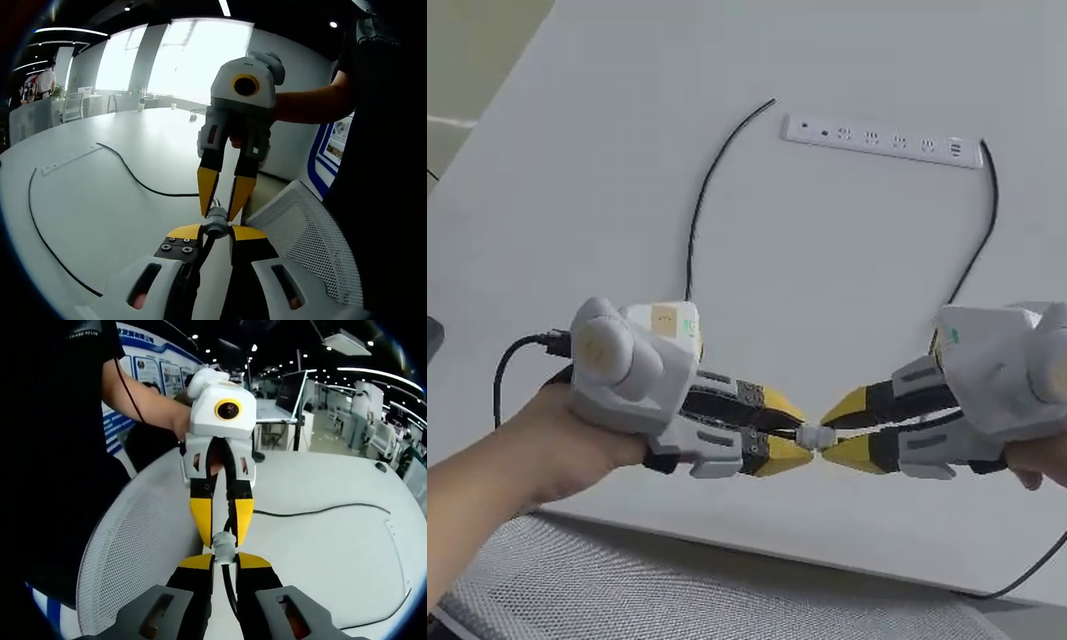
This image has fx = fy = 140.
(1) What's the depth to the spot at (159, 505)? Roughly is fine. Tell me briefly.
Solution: Estimated at 269 millimetres.
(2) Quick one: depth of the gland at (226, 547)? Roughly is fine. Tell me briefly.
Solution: 116 millimetres, roughly.
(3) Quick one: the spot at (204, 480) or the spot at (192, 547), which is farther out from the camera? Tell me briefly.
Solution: The spot at (192, 547).
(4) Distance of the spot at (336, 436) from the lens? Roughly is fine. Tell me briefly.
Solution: Close to 2784 millimetres.
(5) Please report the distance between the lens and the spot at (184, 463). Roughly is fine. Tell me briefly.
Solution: 151 millimetres from the camera.
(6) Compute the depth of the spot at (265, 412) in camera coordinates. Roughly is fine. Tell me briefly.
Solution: The spot at (265, 412) sits about 612 millimetres away.
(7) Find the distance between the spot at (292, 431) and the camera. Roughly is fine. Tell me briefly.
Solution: Its depth is about 1718 millimetres.
